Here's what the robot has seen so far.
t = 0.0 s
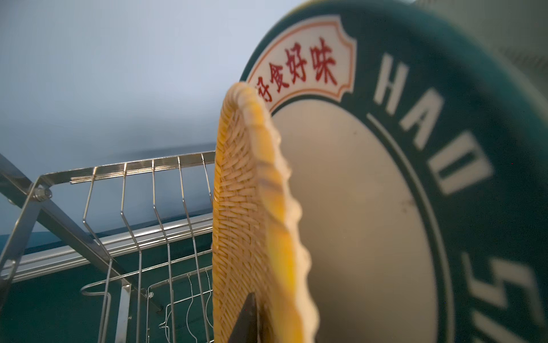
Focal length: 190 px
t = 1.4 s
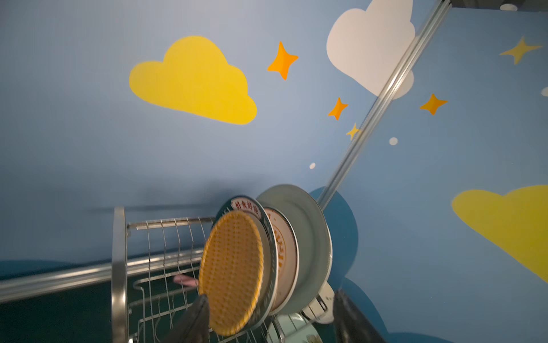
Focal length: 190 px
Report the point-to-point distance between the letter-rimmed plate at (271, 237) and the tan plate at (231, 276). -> 8.9 cm
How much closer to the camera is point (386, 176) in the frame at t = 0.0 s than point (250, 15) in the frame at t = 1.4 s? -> 28.2 cm
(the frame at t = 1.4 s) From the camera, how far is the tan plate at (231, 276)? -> 30.2 cm
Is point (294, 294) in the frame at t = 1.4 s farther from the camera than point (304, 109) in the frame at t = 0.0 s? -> yes
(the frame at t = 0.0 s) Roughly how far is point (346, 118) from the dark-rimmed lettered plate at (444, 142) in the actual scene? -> 3.1 cm
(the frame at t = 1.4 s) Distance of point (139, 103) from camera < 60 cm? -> yes
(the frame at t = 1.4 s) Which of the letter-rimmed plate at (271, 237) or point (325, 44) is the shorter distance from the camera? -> the letter-rimmed plate at (271, 237)
